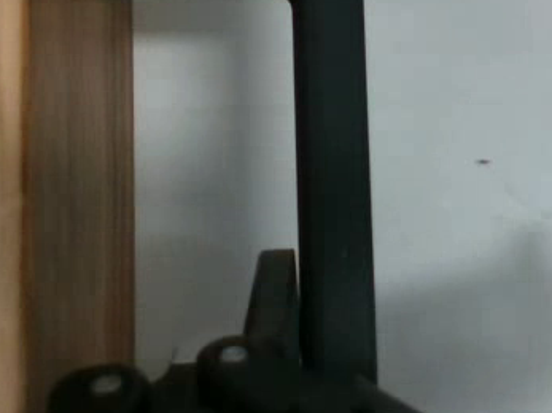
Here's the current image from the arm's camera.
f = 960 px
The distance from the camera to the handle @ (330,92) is 15.9 centimeters.
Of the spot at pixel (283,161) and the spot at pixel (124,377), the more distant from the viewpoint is the spot at pixel (283,161).
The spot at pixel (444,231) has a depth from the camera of 24.9 centimeters.
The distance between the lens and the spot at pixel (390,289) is 24.8 centimeters.
